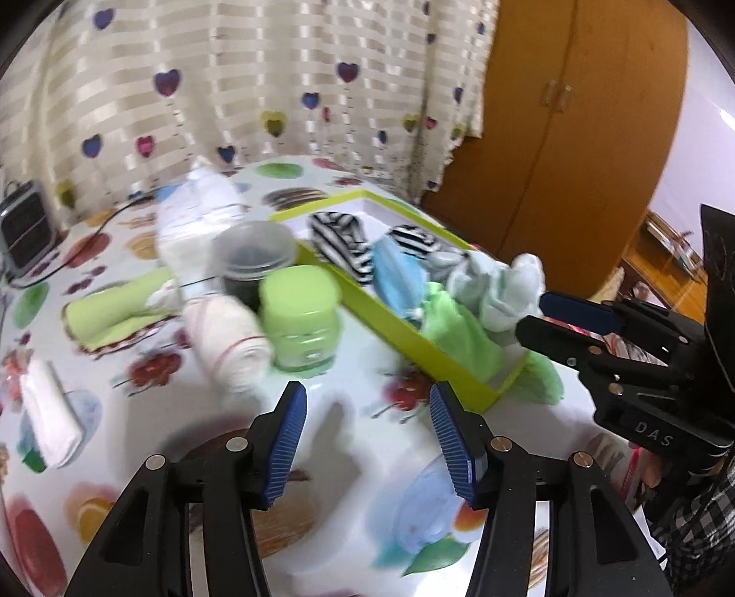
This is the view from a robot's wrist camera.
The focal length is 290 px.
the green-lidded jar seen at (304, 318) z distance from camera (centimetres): 16.7
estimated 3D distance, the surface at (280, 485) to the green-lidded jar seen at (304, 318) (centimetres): 10.6
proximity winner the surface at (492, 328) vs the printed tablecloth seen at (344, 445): printed tablecloth seen at (344, 445)
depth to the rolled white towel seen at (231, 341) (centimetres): 15.8
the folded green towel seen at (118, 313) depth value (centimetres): 15.9
